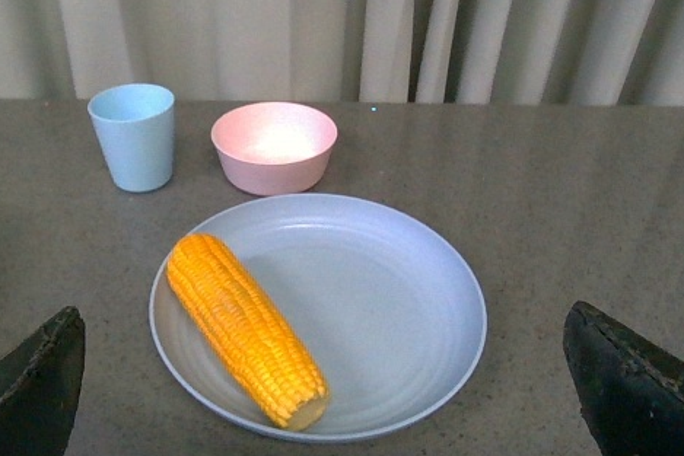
Question: Figure out the three-component gripper-frame offset to the corn at x=247, y=329.
Answer: Left: 2.5 centimeters / down: 17.3 centimeters / forward: 17.9 centimeters

Question: How far is the plate at x=379, y=296 from where the fingertips are?
Answer: 33.8 centimeters

